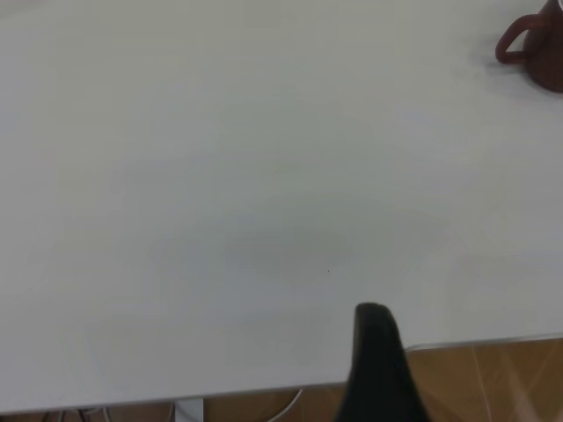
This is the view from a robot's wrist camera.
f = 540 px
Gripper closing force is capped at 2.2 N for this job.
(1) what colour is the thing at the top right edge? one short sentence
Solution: It's a dark reddish brown.
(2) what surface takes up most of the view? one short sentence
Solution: It's a plain white tabletop.
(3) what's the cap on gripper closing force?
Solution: 2.2 N
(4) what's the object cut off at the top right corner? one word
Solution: mug
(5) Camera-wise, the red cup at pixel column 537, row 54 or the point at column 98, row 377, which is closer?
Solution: The point at column 98, row 377
